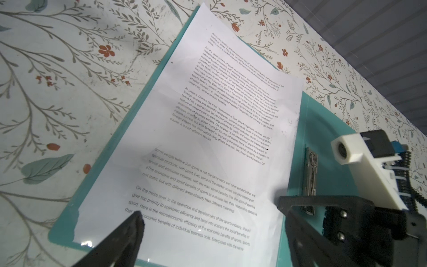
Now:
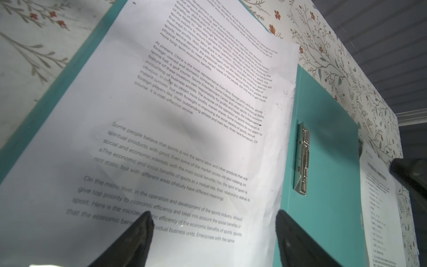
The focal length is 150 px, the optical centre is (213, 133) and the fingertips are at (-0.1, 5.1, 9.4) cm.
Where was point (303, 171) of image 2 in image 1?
[309, 191]
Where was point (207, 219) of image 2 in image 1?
[220, 227]
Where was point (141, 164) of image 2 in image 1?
[173, 179]
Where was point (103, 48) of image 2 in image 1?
[151, 96]
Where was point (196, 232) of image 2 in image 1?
[211, 236]
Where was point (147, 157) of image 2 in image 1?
[176, 174]
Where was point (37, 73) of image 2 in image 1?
[113, 116]
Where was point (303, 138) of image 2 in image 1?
[310, 160]
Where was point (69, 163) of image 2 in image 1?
[127, 176]
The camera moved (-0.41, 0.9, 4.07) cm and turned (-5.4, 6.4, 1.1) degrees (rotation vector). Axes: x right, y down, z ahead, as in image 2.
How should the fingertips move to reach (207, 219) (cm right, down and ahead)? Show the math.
In image 1: (220, 227)
Lens distortion: small, but non-square pixels can throw off triangulation
Depth: about 13.8 cm
Right of the camera: about -0.6 cm
Down from the camera: about 7.4 cm
Offset = (right, down, depth) - fingertips = (-0.6, 7.4, 13.8) - (-0.1, 5.1, 9.4) = (-0.5, 2.3, 4.4) cm
Would closing now pinch that exact spot? no
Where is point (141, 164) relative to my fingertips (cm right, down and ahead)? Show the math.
In image 1: (173, 179)
Lens distortion: small
Without the rotation = (173, 179) rotated by (5.4, -6.4, -1.1) degrees = (156, 166)
Disparity in x = 156 - 141 = 15 px
Pixels from centre = 156 - 213 = -57 px
Depth = (focal length * move right - pixels from centre * move ahead) / disparity = (150 * (-0.41) - (-57) * 4.07) / 15 = (-61.5 - (-231.99)) / 15 = 170.49 / 15 = 11.4 cm
Right of the camera = (x - centre x) * depth / focal length = (141 - 213) * 11.4 / 150 = -5.5 cm
Down from the camera = (y - centre y) * depth / focal length = (164 - 133) * 11.4 / 150 = 2.4 cm
Offset = (right, down, depth) - fingertips = (-5.5, 2.4, 11.4) - (-0.1, 5.1, 9.4) = (-5.4, -2.7, 2.0) cm
Would closing now pinch that exact spot? no
